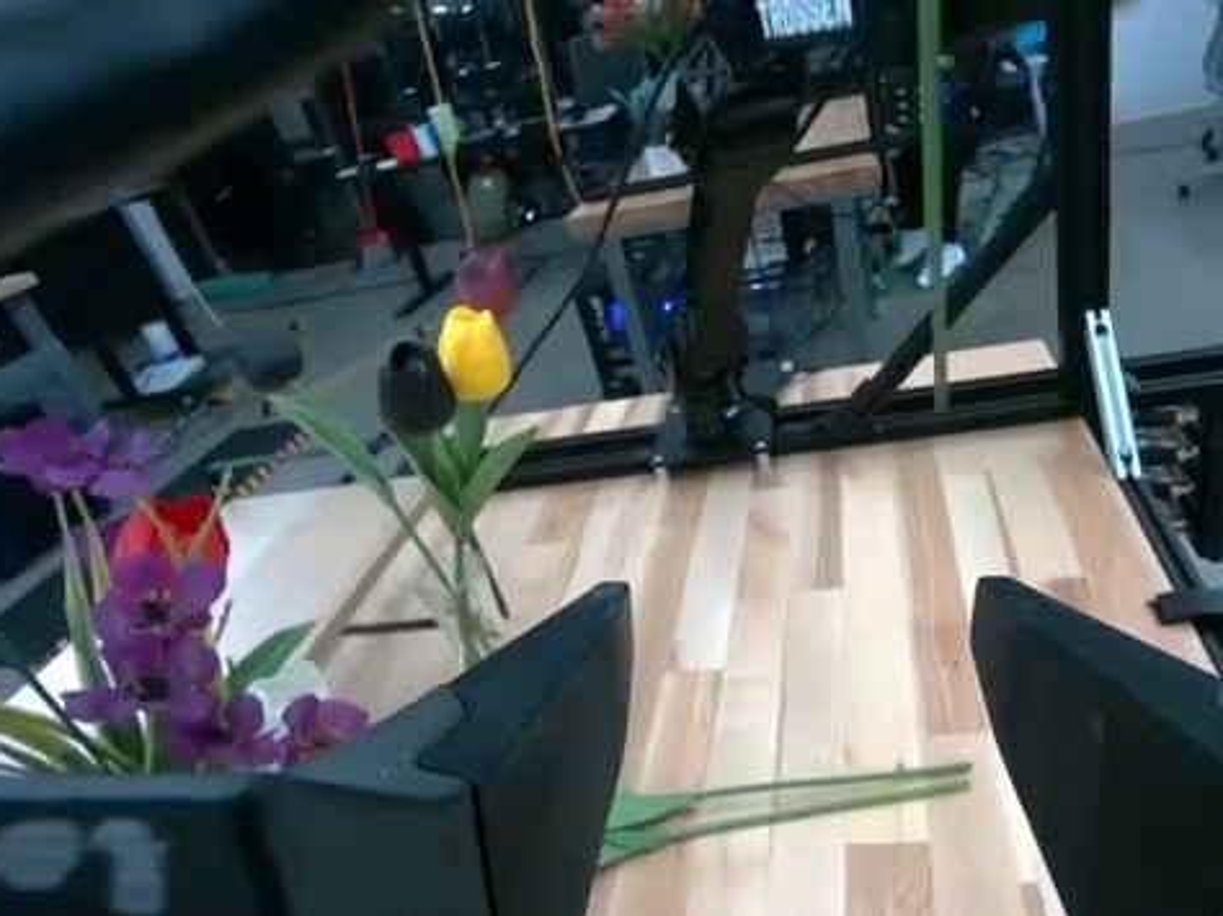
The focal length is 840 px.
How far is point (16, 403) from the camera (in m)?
2.971
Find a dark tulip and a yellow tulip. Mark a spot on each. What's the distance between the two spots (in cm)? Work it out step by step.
Dark tulip: pixel (414, 388), depth ≈ 37.2 cm
Yellow tulip: pixel (473, 349), depth ≈ 39.7 cm
Gap across the image ≈ 2.8 cm
Depth gap = 39.7 - 37.2 = 2.5 cm
Distance = sqrt(gap across the image^2 + depth gap^2) = sqrt(2.8^2 + 2.5^2) = 3.8 cm
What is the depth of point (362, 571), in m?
0.539
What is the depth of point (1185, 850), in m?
0.066
